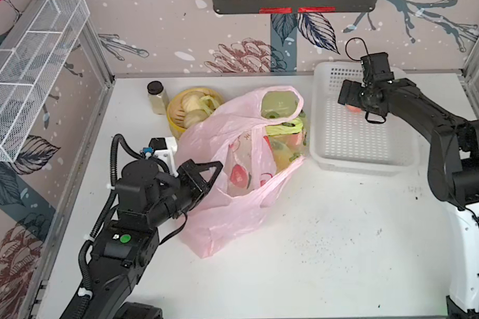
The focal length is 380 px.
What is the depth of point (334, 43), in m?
1.216
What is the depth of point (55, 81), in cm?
79.9
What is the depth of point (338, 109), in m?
1.142
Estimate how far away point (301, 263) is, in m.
0.855
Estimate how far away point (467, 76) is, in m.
1.256
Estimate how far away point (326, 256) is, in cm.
86.5
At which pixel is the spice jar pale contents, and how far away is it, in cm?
(156, 91), 106.3 cm
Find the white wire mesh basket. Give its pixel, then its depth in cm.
(20, 76), 80.0 cm
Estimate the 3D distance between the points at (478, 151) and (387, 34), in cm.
64.8
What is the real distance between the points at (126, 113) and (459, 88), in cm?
103.8
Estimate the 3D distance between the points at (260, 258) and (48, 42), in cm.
69.5
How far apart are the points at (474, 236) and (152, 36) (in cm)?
98.8
